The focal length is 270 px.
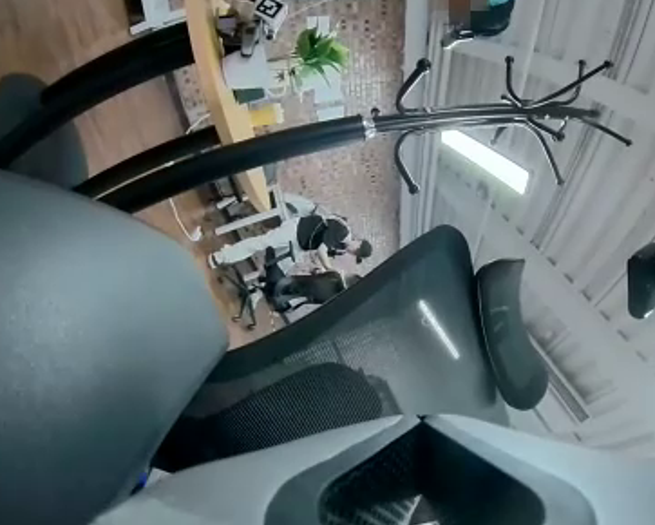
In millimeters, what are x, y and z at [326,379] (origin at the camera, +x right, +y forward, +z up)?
(-6, 332, -145)

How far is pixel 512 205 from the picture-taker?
2.231m

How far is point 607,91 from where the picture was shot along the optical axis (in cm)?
90.5

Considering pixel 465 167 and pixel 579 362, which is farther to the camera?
pixel 465 167

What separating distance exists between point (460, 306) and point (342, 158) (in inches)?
111.84

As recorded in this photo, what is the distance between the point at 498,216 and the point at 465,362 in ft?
8.643

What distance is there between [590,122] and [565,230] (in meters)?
1.771

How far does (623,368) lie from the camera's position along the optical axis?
121.5cm

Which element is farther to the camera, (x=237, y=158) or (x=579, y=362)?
(x=579, y=362)

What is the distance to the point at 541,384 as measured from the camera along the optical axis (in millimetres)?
420

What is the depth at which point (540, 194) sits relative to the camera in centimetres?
186.4

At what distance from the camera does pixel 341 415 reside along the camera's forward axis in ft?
1.087

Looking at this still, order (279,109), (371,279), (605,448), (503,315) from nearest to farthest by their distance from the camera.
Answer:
(371,279) < (503,315) < (279,109) < (605,448)

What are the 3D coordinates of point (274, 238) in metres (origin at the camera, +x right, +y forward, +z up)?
(-0.470, 2.485, 0.213)

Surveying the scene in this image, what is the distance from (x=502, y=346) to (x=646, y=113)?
166.4 centimetres

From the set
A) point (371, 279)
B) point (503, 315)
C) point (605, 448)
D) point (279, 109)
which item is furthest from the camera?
point (605, 448)

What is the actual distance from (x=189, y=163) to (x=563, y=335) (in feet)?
9.674

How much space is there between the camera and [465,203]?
2648mm

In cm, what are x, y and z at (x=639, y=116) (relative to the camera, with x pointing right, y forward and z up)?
(159.6, 75.7, 86.2)

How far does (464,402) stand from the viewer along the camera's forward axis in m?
0.417

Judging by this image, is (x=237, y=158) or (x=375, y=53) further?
(x=375, y=53)

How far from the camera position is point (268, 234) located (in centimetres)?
249.2

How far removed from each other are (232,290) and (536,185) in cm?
284.2
